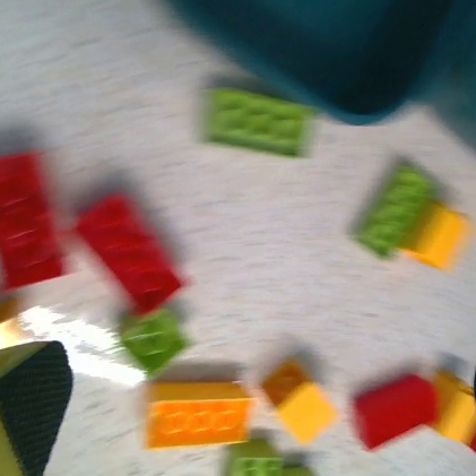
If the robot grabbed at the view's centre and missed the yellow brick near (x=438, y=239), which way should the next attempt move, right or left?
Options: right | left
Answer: right
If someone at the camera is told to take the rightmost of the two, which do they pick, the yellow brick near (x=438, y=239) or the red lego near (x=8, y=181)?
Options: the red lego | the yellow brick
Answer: the yellow brick
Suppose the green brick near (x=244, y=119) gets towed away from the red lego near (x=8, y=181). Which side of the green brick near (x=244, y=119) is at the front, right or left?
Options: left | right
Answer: right
